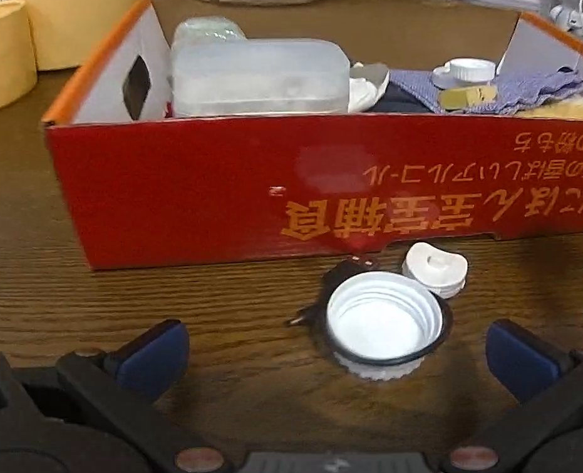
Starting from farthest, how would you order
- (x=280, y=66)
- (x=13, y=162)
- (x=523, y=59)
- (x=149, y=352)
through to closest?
(x=523, y=59)
(x=13, y=162)
(x=280, y=66)
(x=149, y=352)

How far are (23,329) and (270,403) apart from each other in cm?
10.6

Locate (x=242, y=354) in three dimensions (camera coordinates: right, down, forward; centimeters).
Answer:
(-1.8, 4.3, 16.5)

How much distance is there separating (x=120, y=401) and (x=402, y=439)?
0.319 feet

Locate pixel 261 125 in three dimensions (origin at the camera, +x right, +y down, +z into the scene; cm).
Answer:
(-1.0, -3.7, 15.4)

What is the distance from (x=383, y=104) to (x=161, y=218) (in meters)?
0.140

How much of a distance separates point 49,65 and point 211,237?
310mm

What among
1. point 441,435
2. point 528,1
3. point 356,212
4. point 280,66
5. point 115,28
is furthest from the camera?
point 528,1

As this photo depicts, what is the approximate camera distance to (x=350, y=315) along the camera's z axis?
0.160 metres

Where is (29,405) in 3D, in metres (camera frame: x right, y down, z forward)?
(-0.049, 0.031, 0.073)

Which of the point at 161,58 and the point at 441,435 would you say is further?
the point at 161,58

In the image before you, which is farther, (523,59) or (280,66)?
(523,59)

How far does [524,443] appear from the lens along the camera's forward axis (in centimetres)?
6.2

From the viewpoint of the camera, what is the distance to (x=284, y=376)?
0.159m

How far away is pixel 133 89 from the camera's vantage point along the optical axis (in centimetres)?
24.5

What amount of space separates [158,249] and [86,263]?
0.041 meters

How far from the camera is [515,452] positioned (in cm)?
6.0

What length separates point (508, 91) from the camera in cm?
24.6

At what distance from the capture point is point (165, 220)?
178 mm

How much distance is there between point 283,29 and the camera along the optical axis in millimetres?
346

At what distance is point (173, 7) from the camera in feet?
1.059

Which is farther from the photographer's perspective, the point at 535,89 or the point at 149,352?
the point at 535,89

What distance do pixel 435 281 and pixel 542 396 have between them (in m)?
0.110
